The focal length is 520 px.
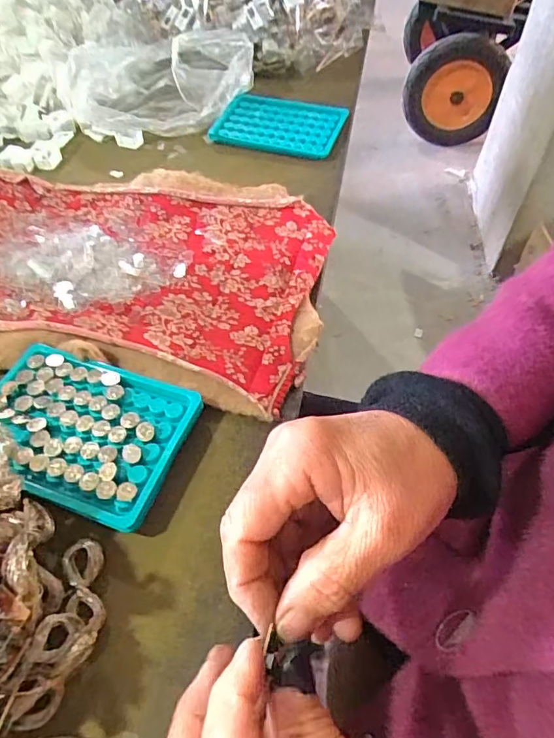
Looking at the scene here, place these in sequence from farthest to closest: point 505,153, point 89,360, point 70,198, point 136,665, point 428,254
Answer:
1. point 428,254
2. point 505,153
3. point 70,198
4. point 89,360
5. point 136,665

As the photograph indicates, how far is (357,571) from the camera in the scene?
209 mm

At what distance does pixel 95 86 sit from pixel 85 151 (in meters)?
0.084

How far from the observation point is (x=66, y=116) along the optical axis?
1.816 ft

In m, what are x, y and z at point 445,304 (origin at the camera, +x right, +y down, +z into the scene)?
(0.434, -0.167, 1.336)

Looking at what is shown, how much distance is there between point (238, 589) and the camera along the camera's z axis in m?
0.217

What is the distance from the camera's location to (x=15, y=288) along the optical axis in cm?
40.8

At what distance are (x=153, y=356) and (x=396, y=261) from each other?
3.843 ft

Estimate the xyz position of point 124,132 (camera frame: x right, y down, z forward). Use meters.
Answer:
(-0.159, -0.247, 0.543)

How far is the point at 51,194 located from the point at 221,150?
175 millimetres

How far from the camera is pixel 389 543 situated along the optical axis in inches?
8.22

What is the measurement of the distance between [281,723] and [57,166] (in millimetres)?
528

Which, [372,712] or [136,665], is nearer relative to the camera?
[136,665]

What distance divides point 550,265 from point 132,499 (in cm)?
28.5

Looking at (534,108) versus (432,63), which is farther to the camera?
(432,63)

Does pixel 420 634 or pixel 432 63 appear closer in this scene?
pixel 420 634

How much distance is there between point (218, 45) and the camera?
0.573 metres

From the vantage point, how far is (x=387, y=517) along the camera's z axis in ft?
0.687

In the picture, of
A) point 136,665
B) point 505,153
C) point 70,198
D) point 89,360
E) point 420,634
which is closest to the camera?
point 136,665

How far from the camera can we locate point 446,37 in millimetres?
1574

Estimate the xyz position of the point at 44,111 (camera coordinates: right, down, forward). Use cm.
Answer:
(-25.4, -28.1, 56.7)

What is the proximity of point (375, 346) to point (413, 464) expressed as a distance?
1.076 meters

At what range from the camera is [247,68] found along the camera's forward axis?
0.564 meters
